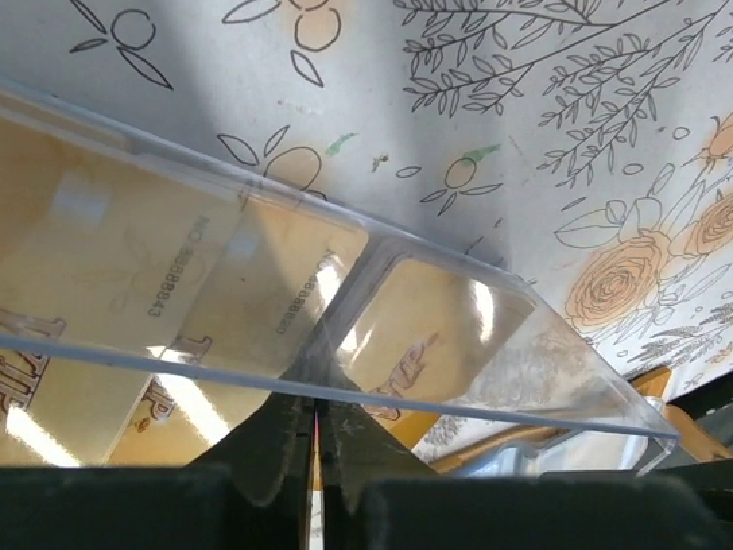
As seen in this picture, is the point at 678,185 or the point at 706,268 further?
the point at 706,268

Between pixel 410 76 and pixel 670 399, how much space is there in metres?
0.232

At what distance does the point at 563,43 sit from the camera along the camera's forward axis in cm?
13.3

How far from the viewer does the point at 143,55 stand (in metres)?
0.098

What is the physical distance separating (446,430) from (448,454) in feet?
0.055

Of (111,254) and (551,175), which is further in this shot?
(551,175)

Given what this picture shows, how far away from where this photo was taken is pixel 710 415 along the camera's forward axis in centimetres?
31.1

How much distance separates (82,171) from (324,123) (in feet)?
0.157

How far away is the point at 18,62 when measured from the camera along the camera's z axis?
91 mm

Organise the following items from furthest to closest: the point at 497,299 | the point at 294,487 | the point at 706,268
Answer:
the point at 706,268, the point at 497,299, the point at 294,487

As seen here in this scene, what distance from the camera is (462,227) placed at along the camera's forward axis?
155mm

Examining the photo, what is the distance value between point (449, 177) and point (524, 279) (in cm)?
5.3

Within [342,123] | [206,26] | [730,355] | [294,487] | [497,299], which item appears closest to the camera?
[294,487]

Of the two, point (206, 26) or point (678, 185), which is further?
point (678, 185)

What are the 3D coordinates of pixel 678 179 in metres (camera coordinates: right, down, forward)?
(0.092, -0.028, 0.179)

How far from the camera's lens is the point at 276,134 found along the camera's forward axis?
0.384 ft

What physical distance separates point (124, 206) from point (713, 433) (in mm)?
340

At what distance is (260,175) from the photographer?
0.121 meters

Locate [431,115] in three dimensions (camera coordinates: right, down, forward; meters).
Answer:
(0.014, -0.035, 0.130)

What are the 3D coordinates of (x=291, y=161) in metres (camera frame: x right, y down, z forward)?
(-0.016, -0.024, 0.122)

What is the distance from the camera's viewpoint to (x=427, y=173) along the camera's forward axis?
0.456 ft

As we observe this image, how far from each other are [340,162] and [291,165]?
11mm

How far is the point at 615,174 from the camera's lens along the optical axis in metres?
0.166
